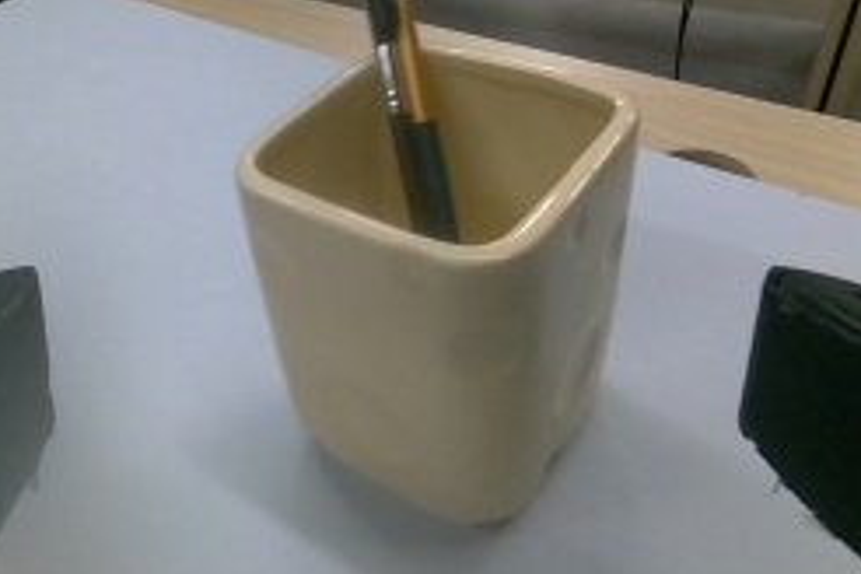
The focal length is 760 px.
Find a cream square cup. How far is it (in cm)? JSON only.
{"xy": [439, 337], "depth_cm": 16.7}
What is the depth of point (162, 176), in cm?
39.1
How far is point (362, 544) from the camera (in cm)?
22.5
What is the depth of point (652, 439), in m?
0.239
